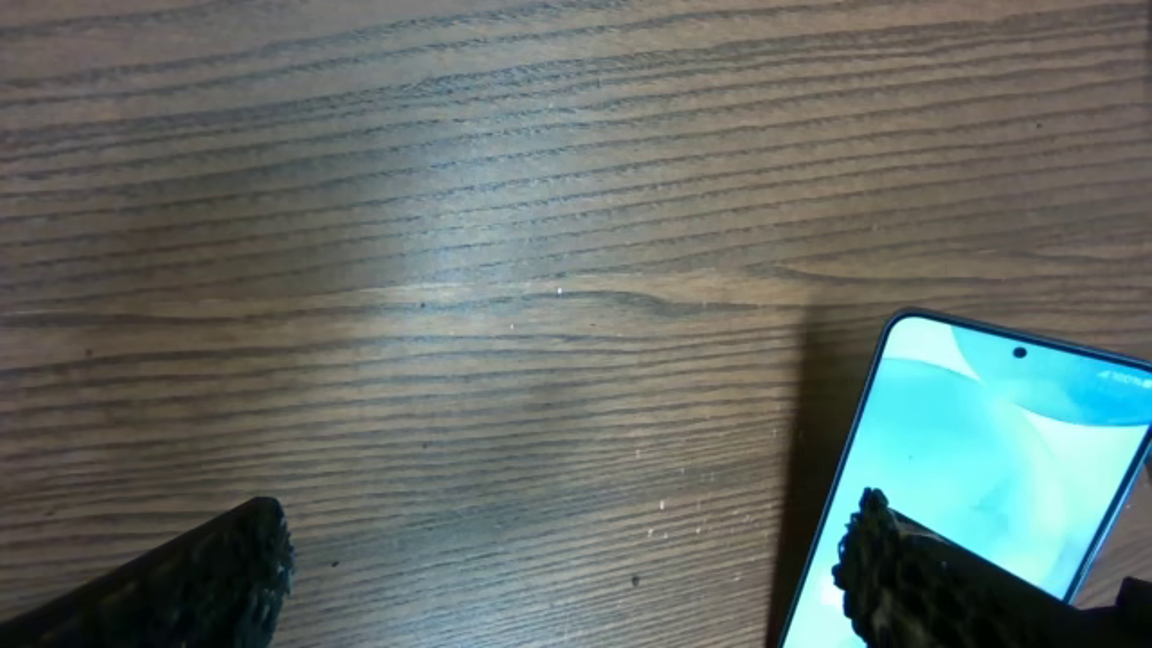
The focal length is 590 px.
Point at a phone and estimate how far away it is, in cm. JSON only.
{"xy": [1001, 434], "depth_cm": 18.9}
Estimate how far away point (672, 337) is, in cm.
20.8
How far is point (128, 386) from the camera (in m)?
0.153
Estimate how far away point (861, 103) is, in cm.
22.6
